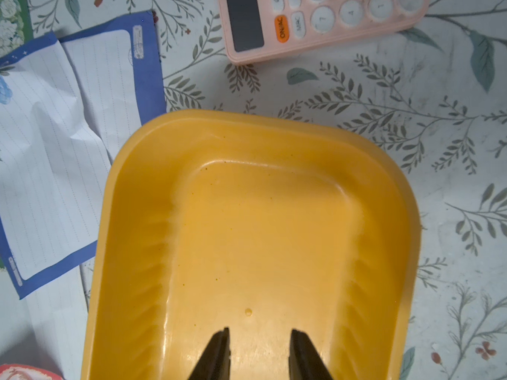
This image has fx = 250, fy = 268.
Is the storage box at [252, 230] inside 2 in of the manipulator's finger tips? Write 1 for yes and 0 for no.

0

